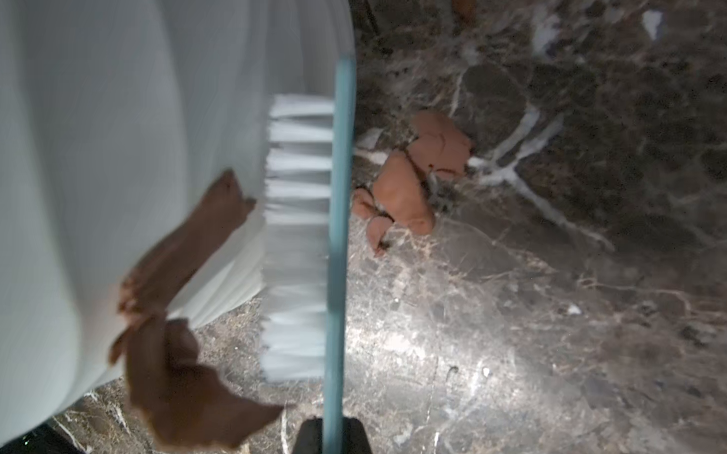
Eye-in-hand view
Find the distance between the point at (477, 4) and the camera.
14.3 centimetres, roughly.
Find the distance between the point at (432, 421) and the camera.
17.7 centimetres, roughly.
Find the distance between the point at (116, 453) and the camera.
30.0 centimetres, roughly.
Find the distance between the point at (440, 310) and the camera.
16.7 centimetres, roughly.
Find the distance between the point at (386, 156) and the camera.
16.5 centimetres, roughly.
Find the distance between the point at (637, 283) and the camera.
13.9 centimetres, roughly.
